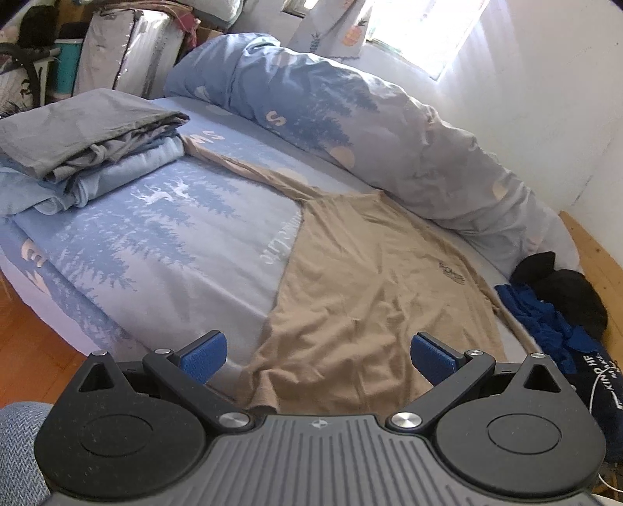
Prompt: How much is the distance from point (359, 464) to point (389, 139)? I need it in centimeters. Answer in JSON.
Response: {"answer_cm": 82.6}

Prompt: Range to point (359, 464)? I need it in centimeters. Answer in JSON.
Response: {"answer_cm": 4.7}

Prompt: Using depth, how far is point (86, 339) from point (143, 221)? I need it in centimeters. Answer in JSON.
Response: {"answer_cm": 17.4}

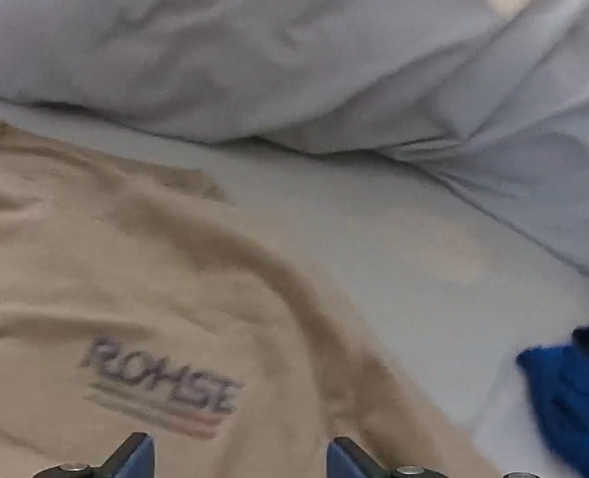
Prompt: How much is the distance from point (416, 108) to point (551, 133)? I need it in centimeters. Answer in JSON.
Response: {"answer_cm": 13.4}

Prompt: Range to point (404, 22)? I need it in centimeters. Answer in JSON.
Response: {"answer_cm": 43.0}

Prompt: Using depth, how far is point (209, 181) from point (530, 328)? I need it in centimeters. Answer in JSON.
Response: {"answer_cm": 27.2}

